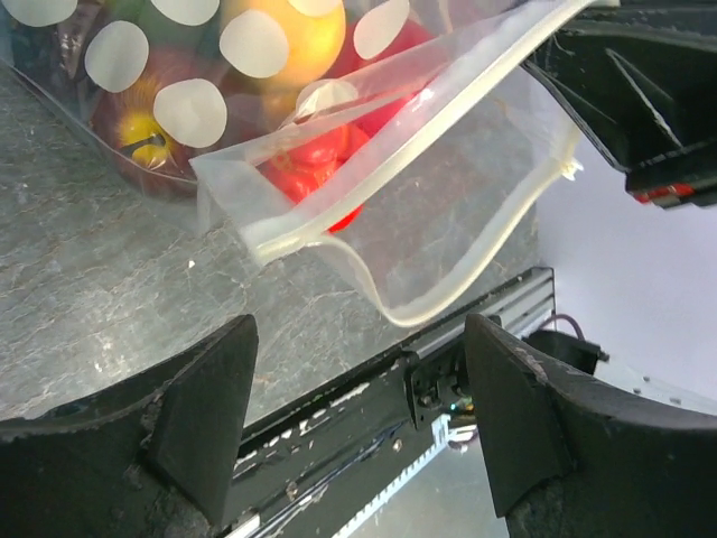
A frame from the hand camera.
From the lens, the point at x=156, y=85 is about 17.8 centimetres away.
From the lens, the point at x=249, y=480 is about 31.7 centimetres away.
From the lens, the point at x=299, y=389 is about 34.9 centimetres away.
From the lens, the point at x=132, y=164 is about 18.8 centimetres away.
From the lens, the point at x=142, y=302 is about 25.8 centimetres away.
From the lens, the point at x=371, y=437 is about 41.0 centimetres away.
